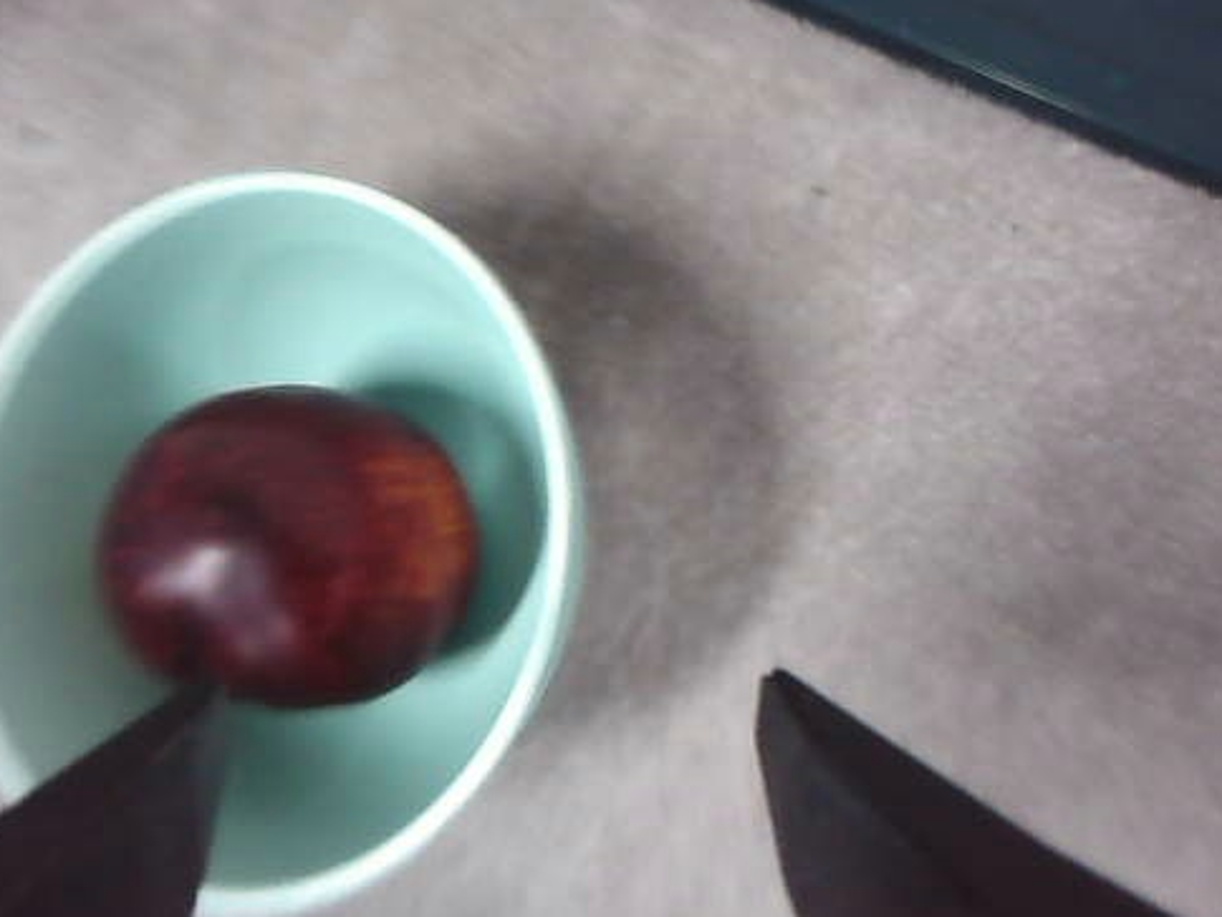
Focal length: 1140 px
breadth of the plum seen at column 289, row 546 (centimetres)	6.4
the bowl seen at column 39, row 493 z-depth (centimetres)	20.9
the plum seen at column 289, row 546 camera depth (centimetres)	18.3
